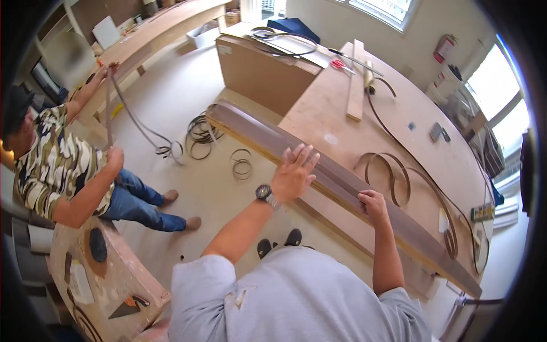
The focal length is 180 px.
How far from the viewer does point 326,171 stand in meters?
0.54

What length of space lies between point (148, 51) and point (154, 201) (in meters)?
1.53

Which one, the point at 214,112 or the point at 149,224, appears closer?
the point at 214,112

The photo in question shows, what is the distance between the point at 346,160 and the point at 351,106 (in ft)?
0.95

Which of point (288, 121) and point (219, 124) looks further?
point (288, 121)

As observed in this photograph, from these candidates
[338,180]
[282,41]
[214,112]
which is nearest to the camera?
[338,180]

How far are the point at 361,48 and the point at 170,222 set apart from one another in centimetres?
189.6

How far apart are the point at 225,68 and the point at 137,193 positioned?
131.8 centimetres

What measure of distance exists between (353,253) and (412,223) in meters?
0.67

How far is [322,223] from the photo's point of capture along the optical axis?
1.26 meters

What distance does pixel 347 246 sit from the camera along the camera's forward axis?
44.62 inches

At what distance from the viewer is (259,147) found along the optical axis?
1.958 feet

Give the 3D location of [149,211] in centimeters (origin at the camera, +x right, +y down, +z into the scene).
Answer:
(-70.3, 23.0, 86.1)

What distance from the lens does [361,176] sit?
24.65 inches

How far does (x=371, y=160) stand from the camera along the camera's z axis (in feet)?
2.07

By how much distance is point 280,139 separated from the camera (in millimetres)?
573

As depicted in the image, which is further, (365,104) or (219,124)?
(365,104)

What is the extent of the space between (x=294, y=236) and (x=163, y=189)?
4.199ft

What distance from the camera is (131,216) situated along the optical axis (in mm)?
745

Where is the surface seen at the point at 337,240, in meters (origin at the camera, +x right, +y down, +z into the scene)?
(0.541, 0.521, 1.205)

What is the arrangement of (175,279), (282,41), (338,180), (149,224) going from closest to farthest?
(175,279), (338,180), (149,224), (282,41)

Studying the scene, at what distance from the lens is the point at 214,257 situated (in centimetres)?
32.0

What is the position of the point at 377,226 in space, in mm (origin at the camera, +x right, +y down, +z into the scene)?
(303, 149, 397)
